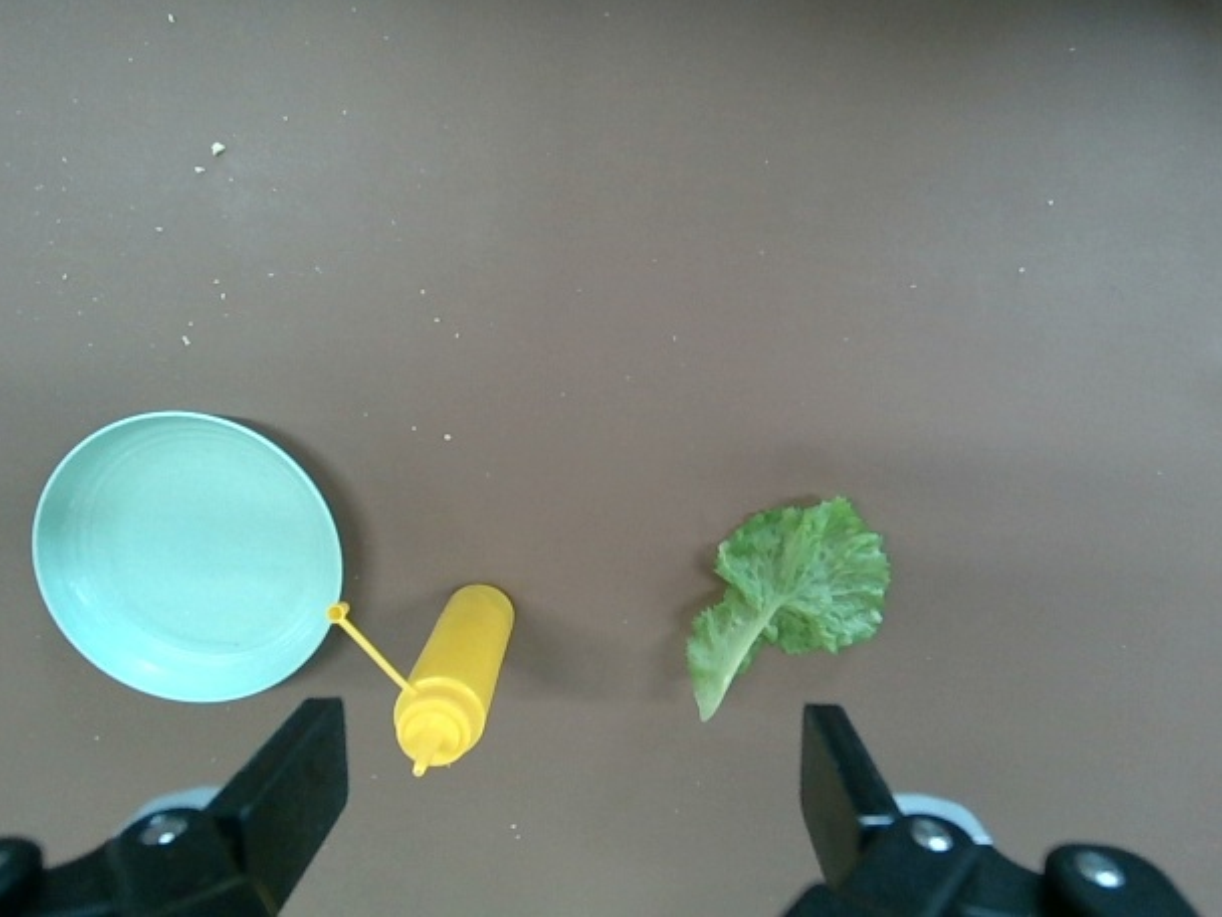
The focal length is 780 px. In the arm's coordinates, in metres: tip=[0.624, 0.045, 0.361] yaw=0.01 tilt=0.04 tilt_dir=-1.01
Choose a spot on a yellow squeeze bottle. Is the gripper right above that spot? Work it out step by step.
Yellow squeeze bottle: pixel (447, 694)
Spot straight below the gripper: (599, 447)
Offset right in the image ≈ -0.078 m
Offset up in the image ≈ -0.103 m
Image right, in the arm's axes = (cos(yaw), sin(yaw)) = (cos(0.01), sin(0.01)) = (1.000, 0.010)
Image up, in the arm's axes = (-sin(yaw), cos(yaw)) = (-0.010, 1.000)
Move = offset right · image right + offset up · image up = -0.078 · (1.000, 0.010) + (-0.103) · (-0.010, 1.000) = (-0.077, -0.104) m
Goal = tip + move = (0.624, 0.045) + (-0.077, -0.104) = (0.547, -0.059) m
Length of the move = √((-0.077)² + (-0.104)²) = 0.129 m
Lined up (within 0.02 m)? 0.129 ≥ 0.02, so no
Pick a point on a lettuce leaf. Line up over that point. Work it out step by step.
Lettuce leaf: pixel (802, 570)
Spot straight below the gripper: (599, 447)
Offset right in the image ≈ 0.135 m
Offset up in the image ≈ -0.083 m
Image right, in the arm's axes = (cos(yaw), sin(yaw)) = (cos(0.01), sin(0.01)) = (1.000, 0.010)
Image up, in the arm's axes = (-sin(yaw), cos(yaw)) = (-0.010, 1.000)
Move = offset right · image right + offset up · image up = 0.135 · (1.000, 0.010) + (-0.083) · (-0.010, 1.000) = (0.136, -0.082) m
Goal = tip + move = (0.624, 0.045) + (0.136, -0.082) = (0.760, -0.037) m
Length of the move = √(0.136² + (-0.082)²) = 0.159 m
Lined up before the move (within 0.02 m)? 0.159 ≥ 0.02, so no
